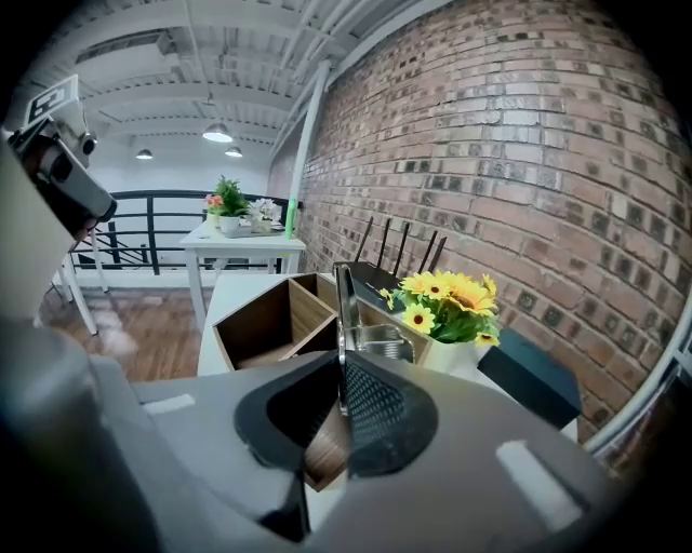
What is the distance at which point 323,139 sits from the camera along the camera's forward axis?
122.6 centimetres

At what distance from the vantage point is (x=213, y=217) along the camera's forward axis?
0.775 meters

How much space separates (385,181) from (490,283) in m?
0.634

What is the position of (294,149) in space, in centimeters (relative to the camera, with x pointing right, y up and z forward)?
(-78.7, 196.4, 217.2)

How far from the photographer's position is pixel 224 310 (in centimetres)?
28.2

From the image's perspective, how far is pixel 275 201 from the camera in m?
1.527

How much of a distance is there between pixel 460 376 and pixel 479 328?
0.421ft

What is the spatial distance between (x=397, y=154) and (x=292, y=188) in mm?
1058

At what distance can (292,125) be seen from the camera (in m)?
2.351

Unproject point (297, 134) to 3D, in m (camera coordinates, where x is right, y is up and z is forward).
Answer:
(-0.743, 2.227, 2.103)

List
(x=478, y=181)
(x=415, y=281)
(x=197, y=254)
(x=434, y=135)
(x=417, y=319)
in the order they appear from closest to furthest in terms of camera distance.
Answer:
(x=417, y=319), (x=415, y=281), (x=478, y=181), (x=434, y=135), (x=197, y=254)

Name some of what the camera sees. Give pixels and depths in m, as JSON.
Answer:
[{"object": "container", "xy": [261, 323], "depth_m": 0.206}]

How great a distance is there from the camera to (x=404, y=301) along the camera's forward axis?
0.799 feet

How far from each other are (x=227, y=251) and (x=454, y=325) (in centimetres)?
81.8

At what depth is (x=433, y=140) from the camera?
45.1 cm

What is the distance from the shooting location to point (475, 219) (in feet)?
1.241

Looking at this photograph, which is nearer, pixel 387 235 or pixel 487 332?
pixel 487 332
